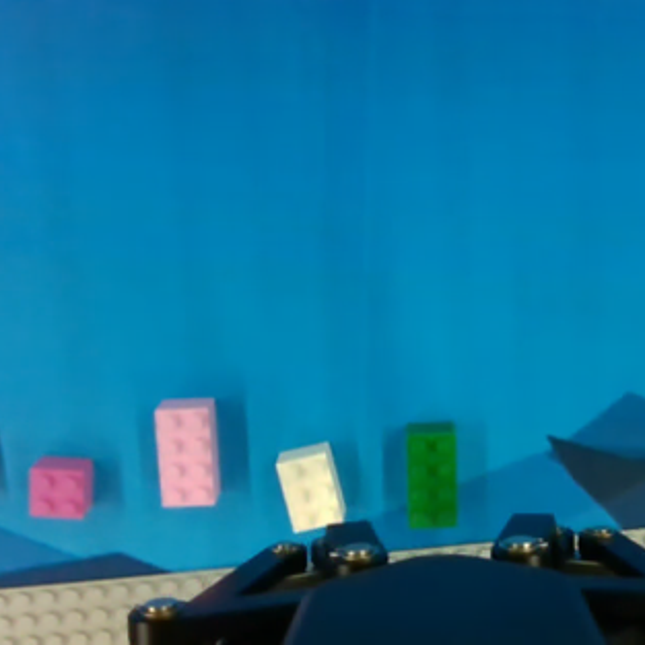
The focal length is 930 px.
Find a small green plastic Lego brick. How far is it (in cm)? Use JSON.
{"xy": [429, 437], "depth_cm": 29.3}
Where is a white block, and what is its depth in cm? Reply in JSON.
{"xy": [306, 466], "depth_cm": 29.3}
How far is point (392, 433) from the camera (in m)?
0.302
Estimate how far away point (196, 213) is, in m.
0.285
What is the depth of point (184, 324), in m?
0.292
